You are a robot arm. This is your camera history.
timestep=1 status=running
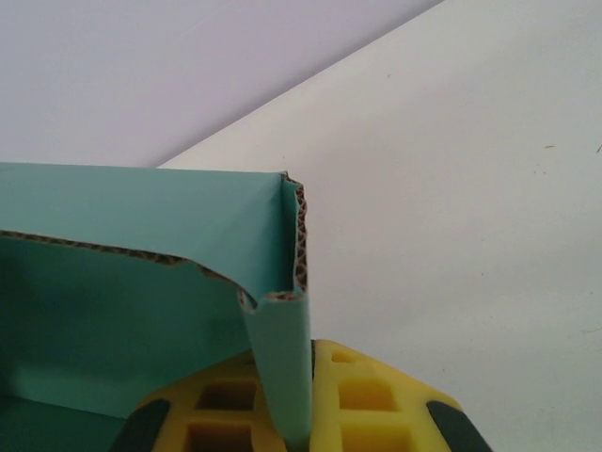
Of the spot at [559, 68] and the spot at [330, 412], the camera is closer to the spot at [330, 412].
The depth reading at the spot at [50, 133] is 468 mm.
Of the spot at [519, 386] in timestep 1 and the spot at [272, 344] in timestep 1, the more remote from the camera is the spot at [519, 386] in timestep 1.
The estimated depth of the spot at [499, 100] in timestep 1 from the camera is 305 mm.
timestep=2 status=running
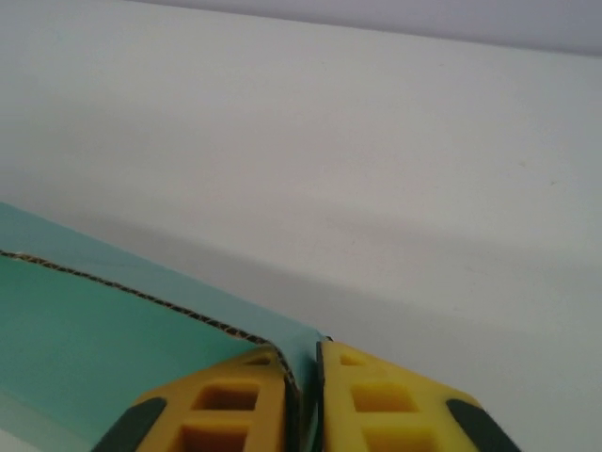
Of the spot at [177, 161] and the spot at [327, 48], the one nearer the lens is the spot at [177, 161].
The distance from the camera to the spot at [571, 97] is 385 mm.
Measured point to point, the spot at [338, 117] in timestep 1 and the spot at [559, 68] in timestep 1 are 196 mm apart.
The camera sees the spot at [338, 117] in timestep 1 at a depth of 392 mm.
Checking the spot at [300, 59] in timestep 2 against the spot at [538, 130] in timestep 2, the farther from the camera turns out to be the spot at [300, 59] in timestep 2.
